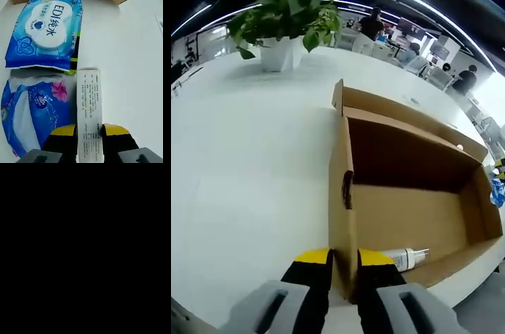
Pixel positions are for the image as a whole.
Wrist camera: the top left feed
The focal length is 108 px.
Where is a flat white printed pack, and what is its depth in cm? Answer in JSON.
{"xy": [89, 115], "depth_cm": 11.0}
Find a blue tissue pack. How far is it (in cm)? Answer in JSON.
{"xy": [30, 112], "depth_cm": 10.5}
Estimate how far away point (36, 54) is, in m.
0.134
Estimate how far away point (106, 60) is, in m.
0.199
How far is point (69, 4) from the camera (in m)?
0.174
